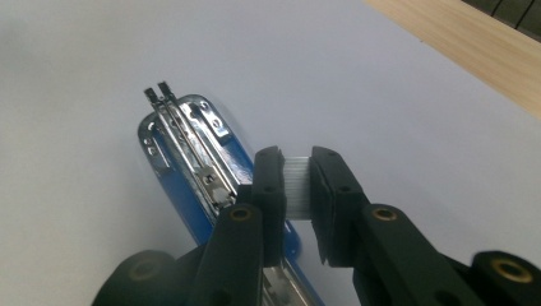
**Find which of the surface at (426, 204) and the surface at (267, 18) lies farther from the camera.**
The surface at (267, 18) lies farther out.

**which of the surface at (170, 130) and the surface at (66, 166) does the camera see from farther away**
The surface at (66, 166) is deeper.

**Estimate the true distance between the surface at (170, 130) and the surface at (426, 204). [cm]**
About 16.2 centimeters.

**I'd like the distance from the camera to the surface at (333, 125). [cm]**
That's 19.7 centimeters.

